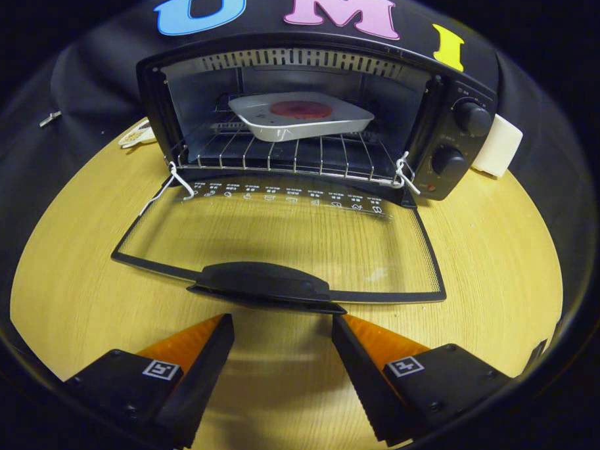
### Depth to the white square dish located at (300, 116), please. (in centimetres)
Approximately 19.4 centimetres

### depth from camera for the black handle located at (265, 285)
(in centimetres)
Approximately 13.0 centimetres

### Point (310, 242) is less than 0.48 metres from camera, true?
Yes

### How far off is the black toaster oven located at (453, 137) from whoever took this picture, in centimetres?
Approximately 14.7 centimetres

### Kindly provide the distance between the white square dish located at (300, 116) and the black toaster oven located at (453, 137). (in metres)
Approximately 0.155 metres

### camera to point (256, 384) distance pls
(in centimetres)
Approximately 11.1 centimetres

